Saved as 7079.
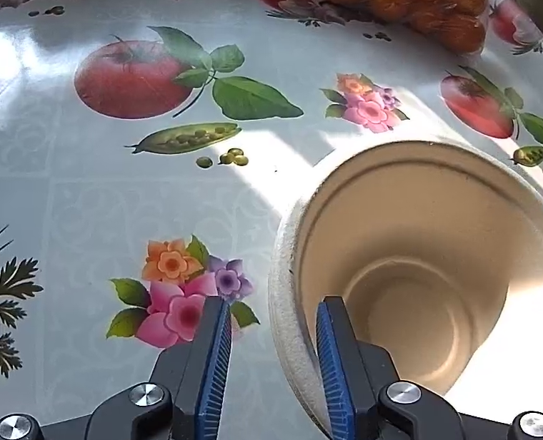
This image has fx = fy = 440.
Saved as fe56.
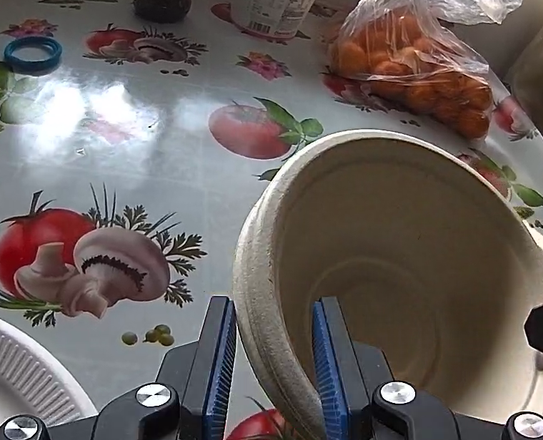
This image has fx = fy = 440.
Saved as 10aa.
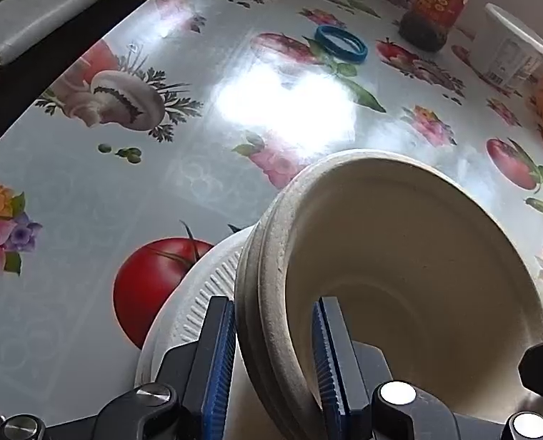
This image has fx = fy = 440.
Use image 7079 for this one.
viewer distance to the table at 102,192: 18.9 centimeters
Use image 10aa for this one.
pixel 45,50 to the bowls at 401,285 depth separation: 14.8 centimeters
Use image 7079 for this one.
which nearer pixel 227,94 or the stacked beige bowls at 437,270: the stacked beige bowls at 437,270
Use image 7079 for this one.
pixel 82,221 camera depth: 17.9 centimeters
